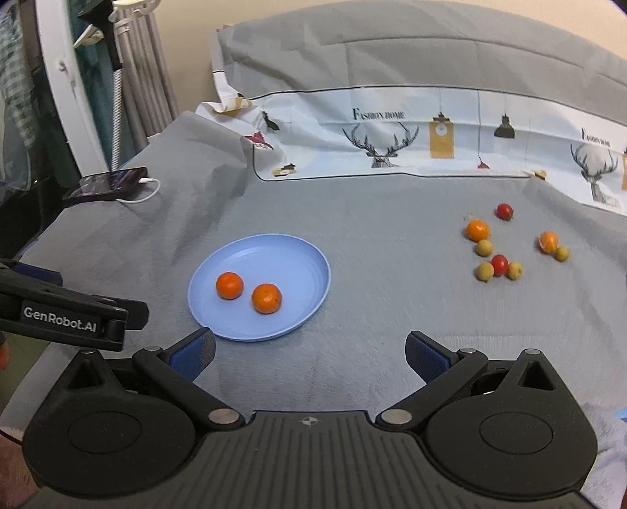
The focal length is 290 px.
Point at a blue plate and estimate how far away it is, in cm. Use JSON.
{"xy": [288, 262], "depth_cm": 43.4}
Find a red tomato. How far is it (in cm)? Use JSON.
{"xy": [499, 262], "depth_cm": 36.4}
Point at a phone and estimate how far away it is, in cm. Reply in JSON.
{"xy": [109, 186], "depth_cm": 36.7}
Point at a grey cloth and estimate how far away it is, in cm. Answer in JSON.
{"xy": [395, 246], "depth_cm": 45.0}
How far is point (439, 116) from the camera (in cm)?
59.1
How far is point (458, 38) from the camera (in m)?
0.466
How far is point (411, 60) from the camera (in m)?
0.537
